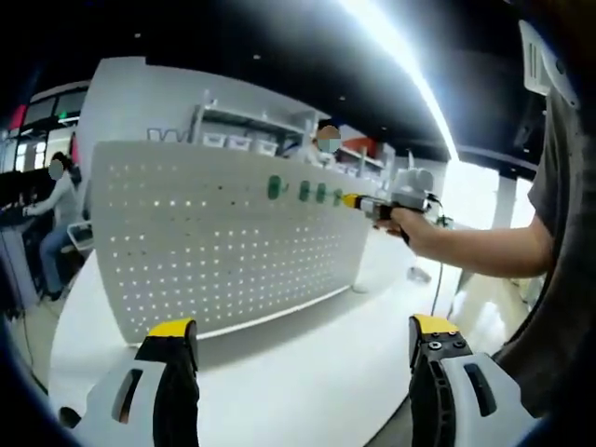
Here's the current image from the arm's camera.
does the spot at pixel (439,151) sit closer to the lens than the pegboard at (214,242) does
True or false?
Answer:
False.
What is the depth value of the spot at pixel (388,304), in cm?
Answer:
About 57.8 centimetres.
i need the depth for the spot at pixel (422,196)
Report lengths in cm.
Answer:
About 29.4 centimetres.
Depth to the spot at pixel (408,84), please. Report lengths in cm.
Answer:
About 196.6 centimetres.
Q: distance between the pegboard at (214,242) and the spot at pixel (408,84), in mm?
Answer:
About 3154 millimetres.
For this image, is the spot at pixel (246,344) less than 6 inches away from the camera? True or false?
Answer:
False.
